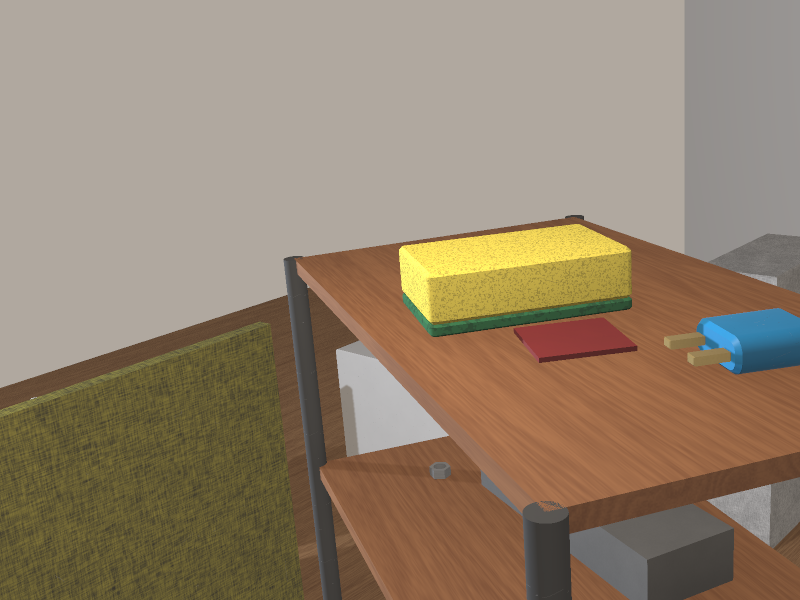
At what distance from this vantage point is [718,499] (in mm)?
2999

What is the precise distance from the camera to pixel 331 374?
4.754 m

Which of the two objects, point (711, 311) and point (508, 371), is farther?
point (711, 311)

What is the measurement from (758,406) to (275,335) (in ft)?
16.909

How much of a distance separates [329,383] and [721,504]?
6.997 ft

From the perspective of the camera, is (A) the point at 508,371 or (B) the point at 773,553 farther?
(B) the point at 773,553

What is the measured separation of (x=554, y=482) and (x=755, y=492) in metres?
2.831

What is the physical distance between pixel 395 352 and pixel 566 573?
175 mm

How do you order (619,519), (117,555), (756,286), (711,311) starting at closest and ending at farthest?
1. (619,519)
2. (711,311)
3. (756,286)
4. (117,555)

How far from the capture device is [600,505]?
0.303m

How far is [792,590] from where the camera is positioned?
0.506 meters

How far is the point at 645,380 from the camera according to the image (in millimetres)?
394

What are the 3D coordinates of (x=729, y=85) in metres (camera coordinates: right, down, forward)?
(1.842, -1.199, 5.365)

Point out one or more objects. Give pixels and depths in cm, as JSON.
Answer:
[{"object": "sponge", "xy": [514, 279], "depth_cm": 47.0}, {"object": "charger", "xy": [744, 341], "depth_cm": 38.6}]

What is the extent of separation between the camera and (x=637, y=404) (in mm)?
371

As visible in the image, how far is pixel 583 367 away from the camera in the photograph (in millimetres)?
414

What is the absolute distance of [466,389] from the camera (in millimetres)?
401

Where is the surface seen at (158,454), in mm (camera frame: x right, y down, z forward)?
(-263, 168, 1044)
